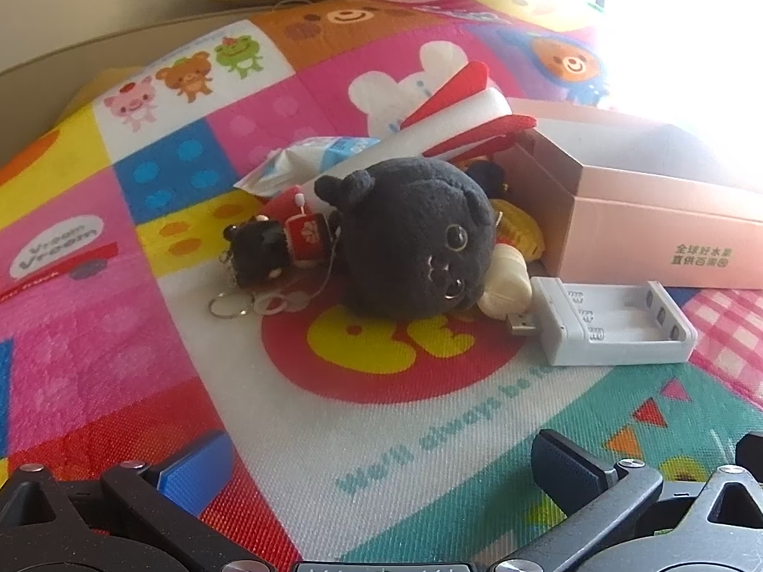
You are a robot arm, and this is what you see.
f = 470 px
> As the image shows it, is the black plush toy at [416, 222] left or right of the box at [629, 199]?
Left.
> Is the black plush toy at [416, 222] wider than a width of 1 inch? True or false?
True.
